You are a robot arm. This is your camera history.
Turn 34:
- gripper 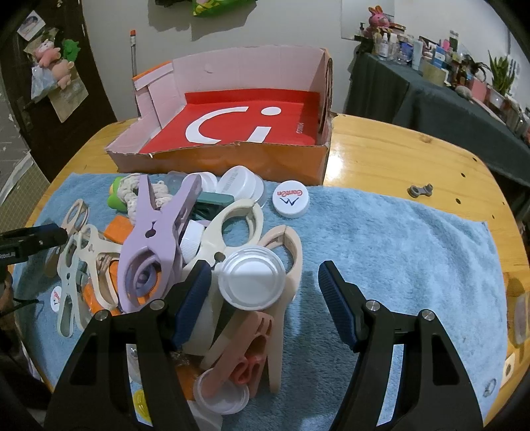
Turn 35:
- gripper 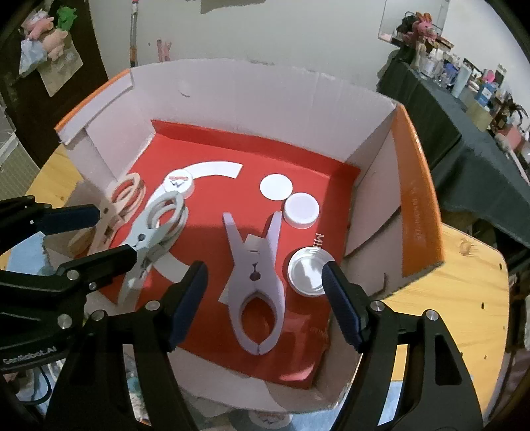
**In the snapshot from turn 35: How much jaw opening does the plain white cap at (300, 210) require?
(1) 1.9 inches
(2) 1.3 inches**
(2) 1.3 inches

